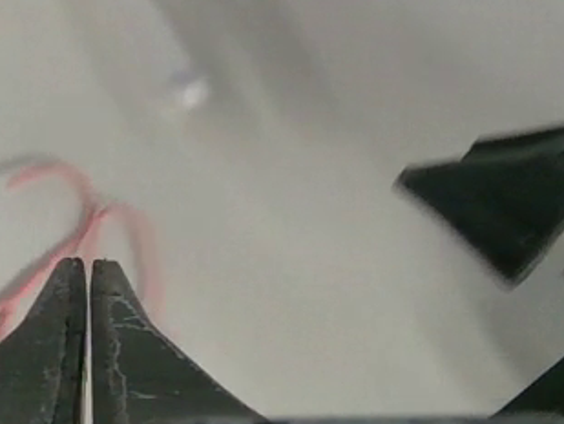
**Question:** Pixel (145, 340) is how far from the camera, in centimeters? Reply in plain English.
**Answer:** Measured from the camera, pixel (145, 340) is 10.1 centimeters away.

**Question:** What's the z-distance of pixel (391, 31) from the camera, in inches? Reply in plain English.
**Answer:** The range from the camera to pixel (391, 31) is 25.3 inches.

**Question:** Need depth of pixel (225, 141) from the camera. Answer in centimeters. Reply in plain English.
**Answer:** From the lens, pixel (225, 141) is about 54.6 centimeters away.

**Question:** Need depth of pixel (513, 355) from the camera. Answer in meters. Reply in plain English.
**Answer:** In this image, the depth of pixel (513, 355) is roughly 0.591 meters.

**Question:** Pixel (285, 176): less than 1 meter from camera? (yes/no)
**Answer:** yes

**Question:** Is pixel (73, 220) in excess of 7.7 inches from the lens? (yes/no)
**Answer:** yes

